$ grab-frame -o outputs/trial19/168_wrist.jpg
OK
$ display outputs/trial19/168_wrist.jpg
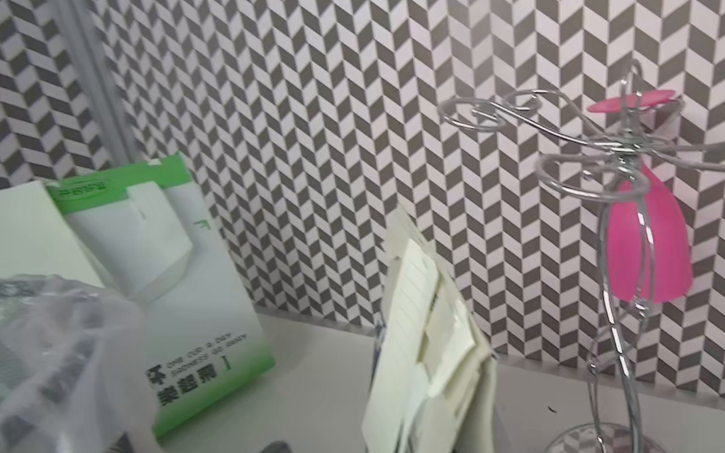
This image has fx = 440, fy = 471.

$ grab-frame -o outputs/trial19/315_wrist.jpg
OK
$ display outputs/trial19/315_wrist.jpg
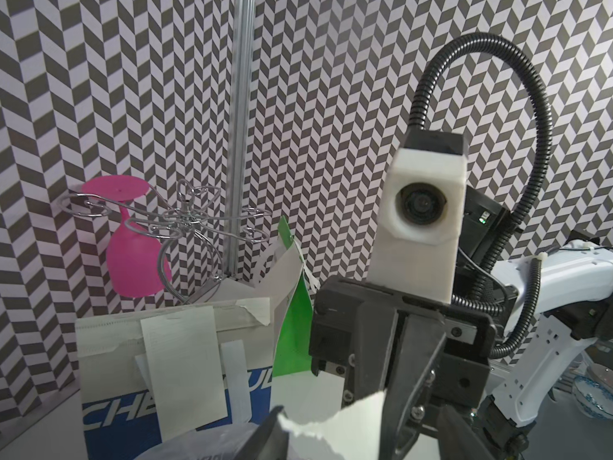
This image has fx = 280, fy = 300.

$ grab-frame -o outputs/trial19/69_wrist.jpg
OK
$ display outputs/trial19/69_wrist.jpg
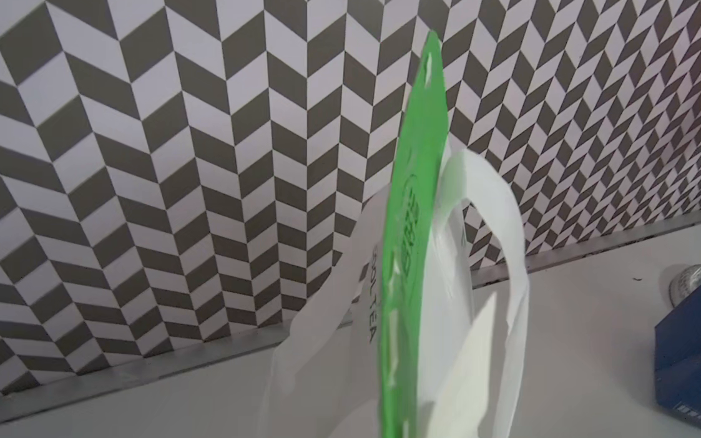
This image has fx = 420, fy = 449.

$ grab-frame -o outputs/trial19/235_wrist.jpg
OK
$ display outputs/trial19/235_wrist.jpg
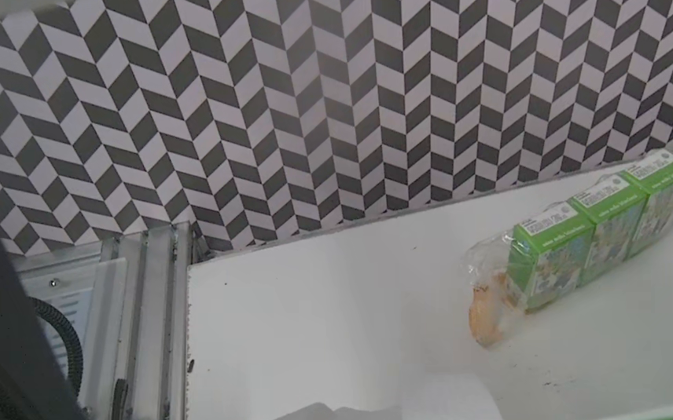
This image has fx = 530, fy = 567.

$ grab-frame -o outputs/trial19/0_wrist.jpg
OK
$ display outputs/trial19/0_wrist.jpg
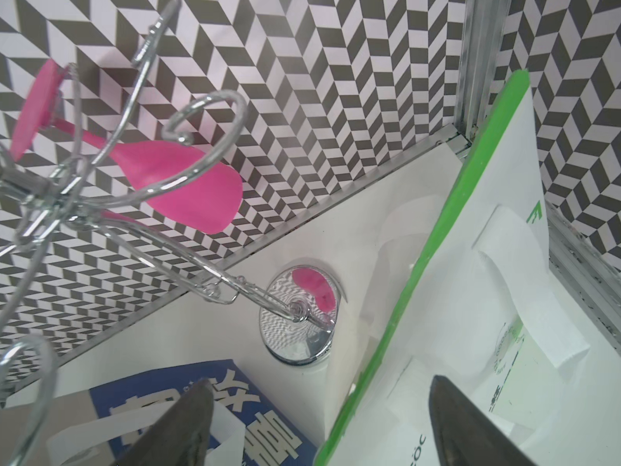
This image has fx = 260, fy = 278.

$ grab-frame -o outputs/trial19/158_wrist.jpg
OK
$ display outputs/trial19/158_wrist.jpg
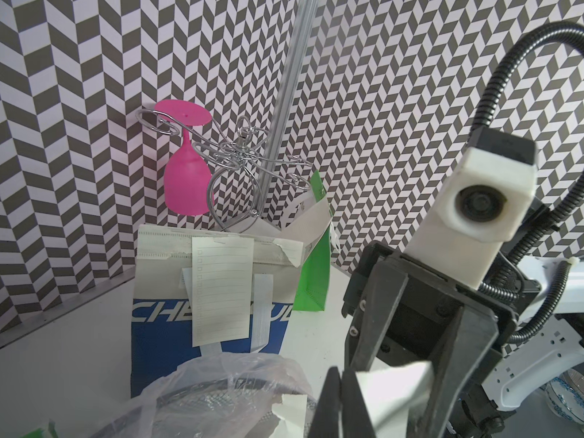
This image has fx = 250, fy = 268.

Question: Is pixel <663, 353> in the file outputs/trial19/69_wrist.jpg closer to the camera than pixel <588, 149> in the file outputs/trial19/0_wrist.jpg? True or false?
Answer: False

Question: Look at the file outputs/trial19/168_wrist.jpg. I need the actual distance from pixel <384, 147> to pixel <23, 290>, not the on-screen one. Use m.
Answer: 0.342 m

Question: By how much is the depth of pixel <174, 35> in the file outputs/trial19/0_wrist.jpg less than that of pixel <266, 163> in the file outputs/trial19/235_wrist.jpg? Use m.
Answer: 0.275 m

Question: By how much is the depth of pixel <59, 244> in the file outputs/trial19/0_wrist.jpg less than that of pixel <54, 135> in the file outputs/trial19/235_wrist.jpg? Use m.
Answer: 0.097 m

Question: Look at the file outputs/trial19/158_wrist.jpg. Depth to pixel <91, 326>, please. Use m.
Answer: 0.464 m

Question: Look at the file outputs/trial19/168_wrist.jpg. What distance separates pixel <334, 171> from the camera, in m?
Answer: 0.623 m

